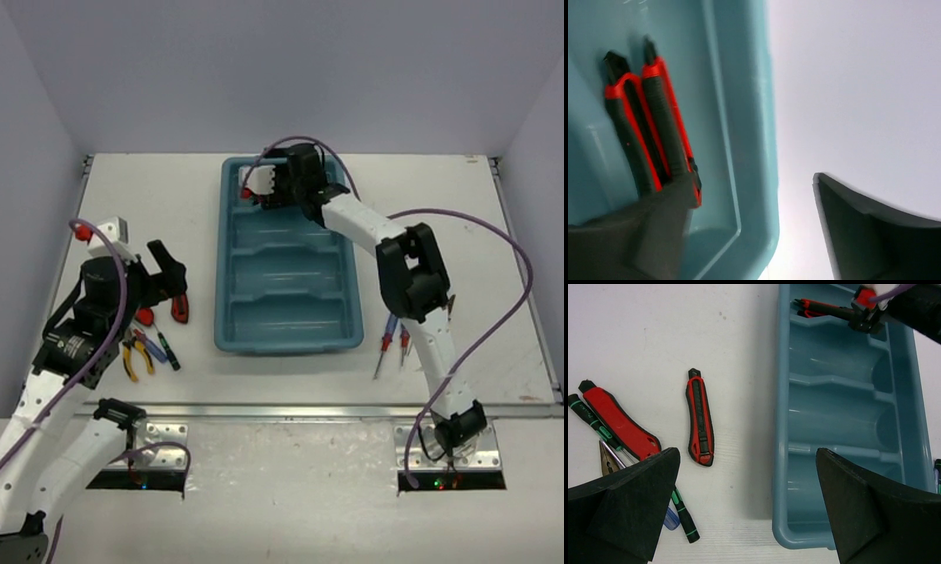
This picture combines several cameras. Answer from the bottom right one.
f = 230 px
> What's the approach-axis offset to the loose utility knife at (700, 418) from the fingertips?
150 millimeters.
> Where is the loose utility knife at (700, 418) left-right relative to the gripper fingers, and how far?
Left 79 millimeters.
